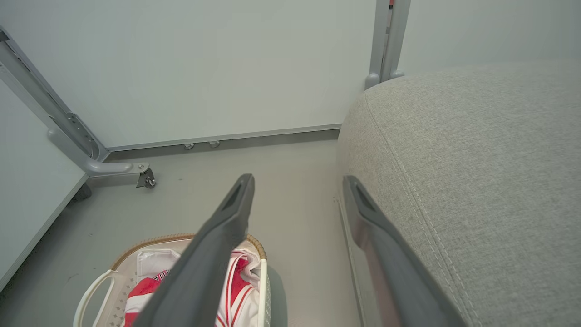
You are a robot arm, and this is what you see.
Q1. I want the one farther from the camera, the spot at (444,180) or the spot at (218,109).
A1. The spot at (218,109).

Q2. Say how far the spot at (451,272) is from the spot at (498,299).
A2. 3.1 cm.

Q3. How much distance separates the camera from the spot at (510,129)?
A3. 22.7 cm.

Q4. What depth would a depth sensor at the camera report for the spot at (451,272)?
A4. 17.0 cm.

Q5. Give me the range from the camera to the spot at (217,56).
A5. 59.5 cm.

